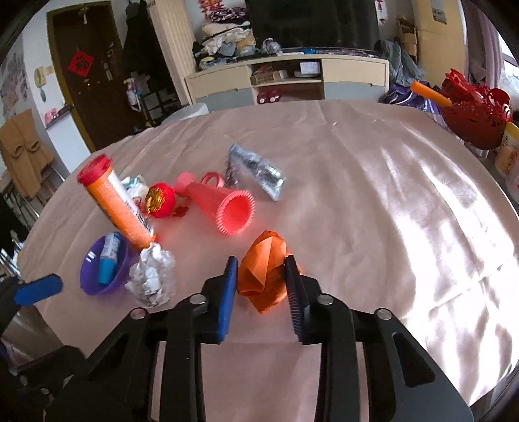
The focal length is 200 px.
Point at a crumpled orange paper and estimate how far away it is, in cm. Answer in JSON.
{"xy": [264, 271], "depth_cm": 11.1}
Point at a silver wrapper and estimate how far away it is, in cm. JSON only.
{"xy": [259, 170], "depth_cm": 16.5}
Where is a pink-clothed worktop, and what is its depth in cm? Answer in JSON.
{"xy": [372, 201], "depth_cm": 15.5}
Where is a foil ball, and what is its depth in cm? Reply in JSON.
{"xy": [150, 274], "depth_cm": 11.0}
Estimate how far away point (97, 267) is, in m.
0.155
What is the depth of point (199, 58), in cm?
121.4
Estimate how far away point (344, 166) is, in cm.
19.5
